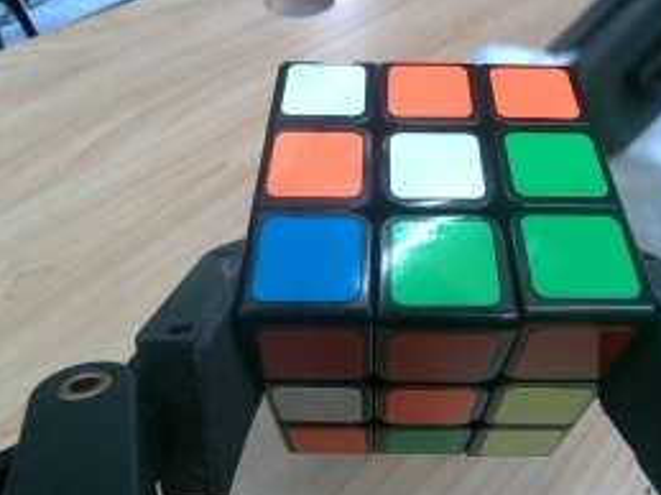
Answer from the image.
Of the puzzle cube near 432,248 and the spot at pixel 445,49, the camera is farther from the spot at pixel 445,49.
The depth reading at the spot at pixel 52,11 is 162.2 cm.
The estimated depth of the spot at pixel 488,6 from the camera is 37.8 cm.
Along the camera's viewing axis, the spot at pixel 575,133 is 8.1 cm out.
